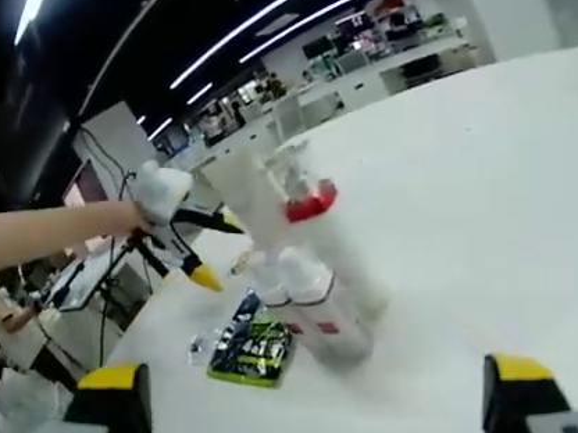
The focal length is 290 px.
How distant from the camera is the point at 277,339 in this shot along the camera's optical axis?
11.41 inches

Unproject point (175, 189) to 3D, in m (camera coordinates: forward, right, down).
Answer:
(0.382, -0.157, -0.039)

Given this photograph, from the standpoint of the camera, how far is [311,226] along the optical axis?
0.21 metres

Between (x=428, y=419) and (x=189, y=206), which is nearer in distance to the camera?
(x=428, y=419)

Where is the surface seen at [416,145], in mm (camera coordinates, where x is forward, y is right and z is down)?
(508, 239, -140)

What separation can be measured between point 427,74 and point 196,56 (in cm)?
375.6

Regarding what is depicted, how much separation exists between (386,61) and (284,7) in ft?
9.95

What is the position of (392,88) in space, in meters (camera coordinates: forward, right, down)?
(2.205, 0.855, -1.112)

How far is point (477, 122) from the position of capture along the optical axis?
44.9 cm

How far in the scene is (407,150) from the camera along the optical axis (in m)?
0.51

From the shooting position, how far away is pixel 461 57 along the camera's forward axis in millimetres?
2341

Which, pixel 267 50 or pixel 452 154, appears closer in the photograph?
pixel 452 154

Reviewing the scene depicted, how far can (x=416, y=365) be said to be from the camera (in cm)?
18.4

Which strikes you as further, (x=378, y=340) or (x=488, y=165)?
(x=488, y=165)

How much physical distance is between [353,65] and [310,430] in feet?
13.50

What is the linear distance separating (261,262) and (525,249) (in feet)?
0.77

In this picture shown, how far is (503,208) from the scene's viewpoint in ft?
0.83

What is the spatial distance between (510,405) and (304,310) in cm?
15.6

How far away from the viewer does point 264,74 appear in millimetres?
4874

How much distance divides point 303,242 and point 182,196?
256 millimetres

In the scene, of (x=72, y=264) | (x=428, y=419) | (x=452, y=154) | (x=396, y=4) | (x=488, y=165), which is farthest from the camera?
(x=396, y=4)

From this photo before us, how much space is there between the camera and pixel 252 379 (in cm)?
26.1

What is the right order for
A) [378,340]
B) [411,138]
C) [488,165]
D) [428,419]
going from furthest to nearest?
1. [411,138]
2. [488,165]
3. [378,340]
4. [428,419]
